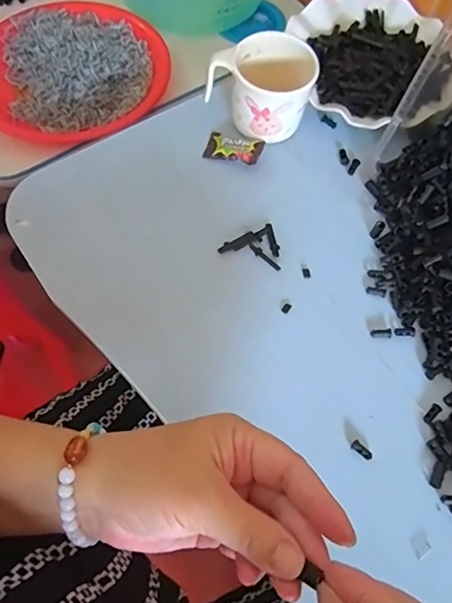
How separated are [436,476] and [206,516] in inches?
8.53

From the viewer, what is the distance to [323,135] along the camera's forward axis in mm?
504

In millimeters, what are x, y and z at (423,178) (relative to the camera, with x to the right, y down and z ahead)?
(175, -109, 452)

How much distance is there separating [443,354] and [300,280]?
0.130m

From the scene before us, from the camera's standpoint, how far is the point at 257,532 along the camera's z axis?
0.236m

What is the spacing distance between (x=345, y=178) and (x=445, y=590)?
1.136ft

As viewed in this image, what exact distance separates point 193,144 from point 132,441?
0.319 meters

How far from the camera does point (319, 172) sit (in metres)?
0.486

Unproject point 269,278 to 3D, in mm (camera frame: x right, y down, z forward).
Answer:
(38, -20, 439)

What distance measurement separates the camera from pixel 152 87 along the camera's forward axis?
596mm

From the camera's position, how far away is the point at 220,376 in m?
0.424

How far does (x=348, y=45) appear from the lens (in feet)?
1.729

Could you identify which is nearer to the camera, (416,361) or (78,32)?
(416,361)

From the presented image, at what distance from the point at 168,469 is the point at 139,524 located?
3.0cm

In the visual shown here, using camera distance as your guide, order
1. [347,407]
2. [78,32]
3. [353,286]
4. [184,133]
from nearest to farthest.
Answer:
[347,407] < [353,286] < [184,133] < [78,32]

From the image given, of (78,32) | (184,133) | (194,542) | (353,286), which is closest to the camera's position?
(194,542)

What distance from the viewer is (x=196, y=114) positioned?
50.8 centimetres

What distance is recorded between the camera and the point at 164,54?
61.9cm

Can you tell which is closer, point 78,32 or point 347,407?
point 347,407

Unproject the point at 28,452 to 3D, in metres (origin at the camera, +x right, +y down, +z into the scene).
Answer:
(-0.108, 0.082, 0.275)

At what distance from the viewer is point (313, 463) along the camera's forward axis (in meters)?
0.389

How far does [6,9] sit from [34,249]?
435 millimetres

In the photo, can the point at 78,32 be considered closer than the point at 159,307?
No
